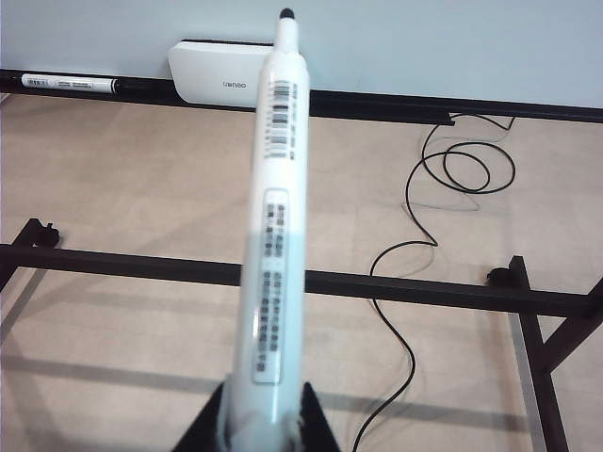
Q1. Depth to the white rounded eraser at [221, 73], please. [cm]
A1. 41.3 cm

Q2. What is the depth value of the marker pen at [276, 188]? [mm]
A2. 105 mm

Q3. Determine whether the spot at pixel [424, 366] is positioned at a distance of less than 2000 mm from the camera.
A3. yes

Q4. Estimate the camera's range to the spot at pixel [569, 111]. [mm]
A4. 428 mm

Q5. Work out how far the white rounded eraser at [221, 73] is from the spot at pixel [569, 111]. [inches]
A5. 13.6 in

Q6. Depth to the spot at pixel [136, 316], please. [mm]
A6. 1046 mm

